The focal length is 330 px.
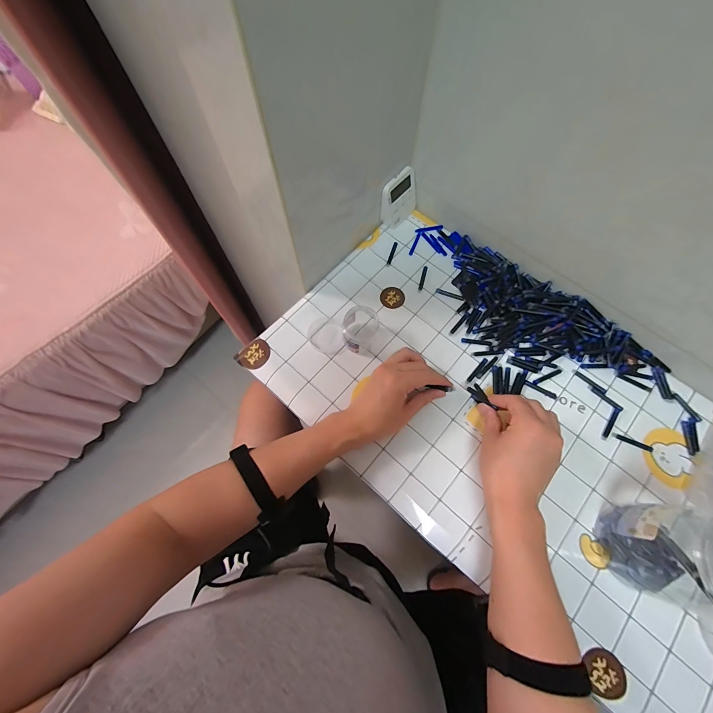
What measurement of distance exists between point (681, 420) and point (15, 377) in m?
1.242

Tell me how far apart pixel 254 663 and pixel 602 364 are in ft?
1.844

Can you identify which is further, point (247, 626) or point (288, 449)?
point (288, 449)

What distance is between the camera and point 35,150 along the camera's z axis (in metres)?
0.979

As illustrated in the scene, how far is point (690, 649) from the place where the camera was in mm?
389

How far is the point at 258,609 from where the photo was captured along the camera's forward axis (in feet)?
1.009

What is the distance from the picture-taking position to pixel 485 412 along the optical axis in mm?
447

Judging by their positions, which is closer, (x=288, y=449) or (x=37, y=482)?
(x=288, y=449)

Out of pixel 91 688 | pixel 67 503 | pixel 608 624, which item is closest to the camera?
pixel 91 688

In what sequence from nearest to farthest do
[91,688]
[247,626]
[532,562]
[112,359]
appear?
[91,688] → [247,626] → [532,562] → [112,359]

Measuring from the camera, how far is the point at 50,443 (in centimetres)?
88.7

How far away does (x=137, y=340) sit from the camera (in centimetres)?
92.2

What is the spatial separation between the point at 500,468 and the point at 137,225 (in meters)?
1.040

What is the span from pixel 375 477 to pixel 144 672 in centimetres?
29.2

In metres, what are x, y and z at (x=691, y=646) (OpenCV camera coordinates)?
(0.390, 0.339, 0.389)

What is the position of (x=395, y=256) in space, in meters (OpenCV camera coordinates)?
(0.067, -0.174, 0.581)

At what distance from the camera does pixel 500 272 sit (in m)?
0.548

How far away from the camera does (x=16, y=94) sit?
1152 mm

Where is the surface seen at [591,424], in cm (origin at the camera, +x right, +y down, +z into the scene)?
(33.8, 9.8, 48.1)

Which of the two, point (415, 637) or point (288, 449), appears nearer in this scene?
point (288, 449)

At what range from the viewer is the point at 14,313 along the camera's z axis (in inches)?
32.48

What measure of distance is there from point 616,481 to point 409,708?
36.8cm

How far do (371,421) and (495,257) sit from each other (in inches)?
13.87
